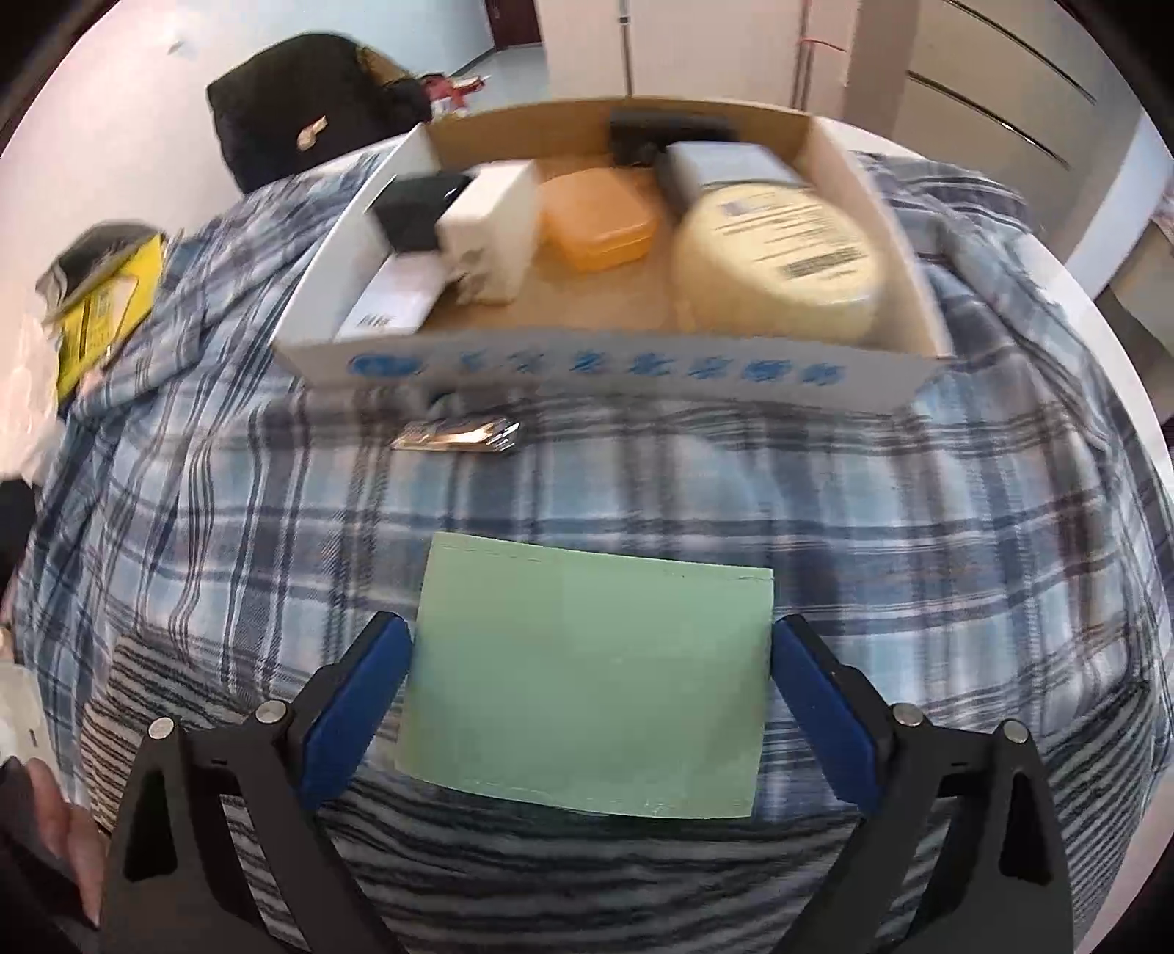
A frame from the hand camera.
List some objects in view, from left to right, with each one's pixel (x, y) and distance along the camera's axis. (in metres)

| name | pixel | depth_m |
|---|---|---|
| white card | [403, 291] | 0.167 |
| shiny foil wrapper | [493, 434] | 0.148 |
| orange soap bar | [596, 218] | 0.166 |
| white cardboard box | [613, 347] | 0.126 |
| grey box | [697, 168] | 0.148 |

